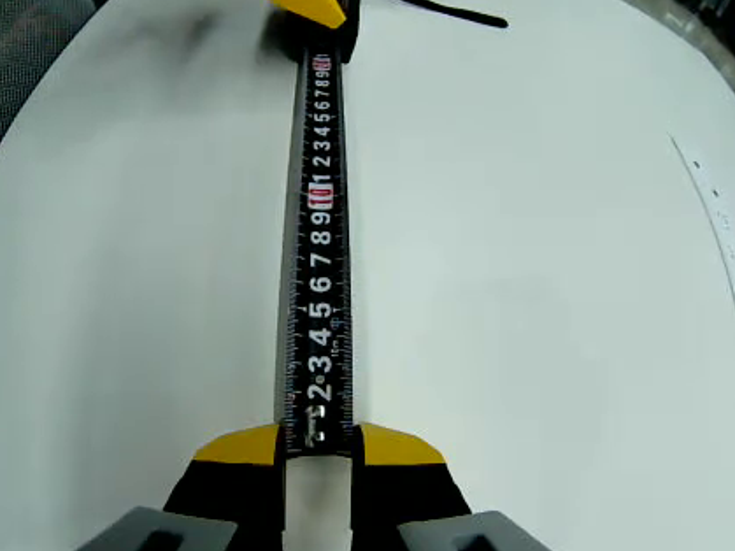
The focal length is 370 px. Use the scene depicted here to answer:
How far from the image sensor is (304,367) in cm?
12.1

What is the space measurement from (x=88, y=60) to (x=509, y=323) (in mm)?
355

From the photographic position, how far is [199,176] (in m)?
0.170

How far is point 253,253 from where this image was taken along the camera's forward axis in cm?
15.9

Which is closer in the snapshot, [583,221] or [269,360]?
[269,360]

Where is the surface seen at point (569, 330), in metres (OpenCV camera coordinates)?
(0.102, 0.029, 0.167)

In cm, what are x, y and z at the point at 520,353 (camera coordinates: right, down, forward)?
(7.1, 3.7, 15.9)

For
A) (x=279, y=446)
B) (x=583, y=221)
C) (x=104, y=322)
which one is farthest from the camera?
(x=583, y=221)

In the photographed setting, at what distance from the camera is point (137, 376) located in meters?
0.130

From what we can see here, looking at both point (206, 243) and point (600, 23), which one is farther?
point (600, 23)

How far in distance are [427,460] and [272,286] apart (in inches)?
3.83

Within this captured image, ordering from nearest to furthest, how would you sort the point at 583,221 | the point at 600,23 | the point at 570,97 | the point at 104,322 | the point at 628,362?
the point at 104,322 → the point at 628,362 → the point at 583,221 → the point at 570,97 → the point at 600,23

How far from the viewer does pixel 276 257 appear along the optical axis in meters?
0.159

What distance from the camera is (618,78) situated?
280 millimetres

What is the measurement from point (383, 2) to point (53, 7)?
1.095 feet

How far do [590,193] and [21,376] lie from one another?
33.6cm

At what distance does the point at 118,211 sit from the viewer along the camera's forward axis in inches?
6.14

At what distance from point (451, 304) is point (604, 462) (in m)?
0.121

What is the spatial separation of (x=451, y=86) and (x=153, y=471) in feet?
0.890

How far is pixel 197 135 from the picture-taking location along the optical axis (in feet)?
0.589

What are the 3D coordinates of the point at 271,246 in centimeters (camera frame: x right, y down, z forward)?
(-4.3, -1.3, 16.1)

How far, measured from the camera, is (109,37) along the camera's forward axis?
0.707 feet
